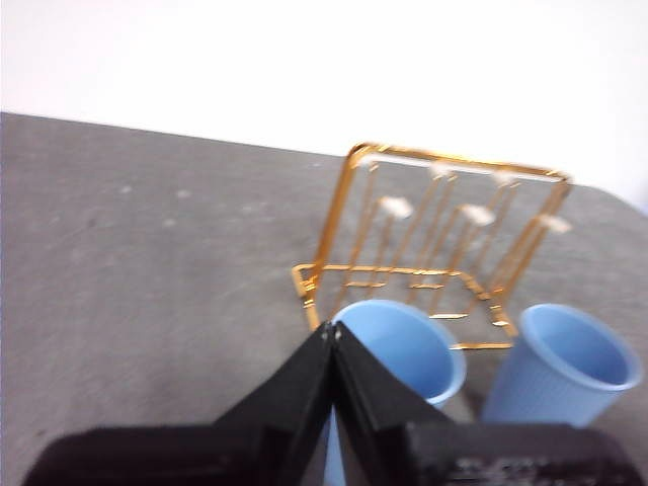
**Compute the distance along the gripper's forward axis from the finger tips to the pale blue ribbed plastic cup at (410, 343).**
15.8 cm

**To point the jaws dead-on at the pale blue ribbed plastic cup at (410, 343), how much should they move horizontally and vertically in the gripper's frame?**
5.4 cm to the right, then 10.4 cm down

